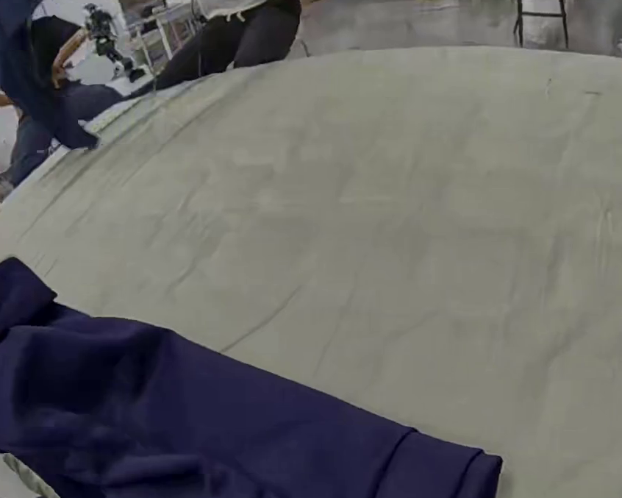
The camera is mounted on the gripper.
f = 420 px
- If you stretched a string from point (382, 33) straight to point (432, 335), how long would it be in meters?
- 3.826 m.
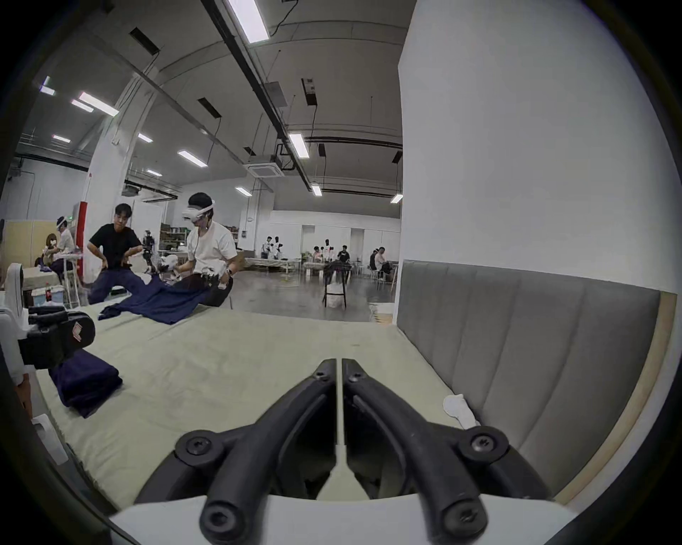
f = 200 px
- If you stretched a string from point (332, 220) straight to point (432, 180), how long would it be in meters?
- 7.098 m.
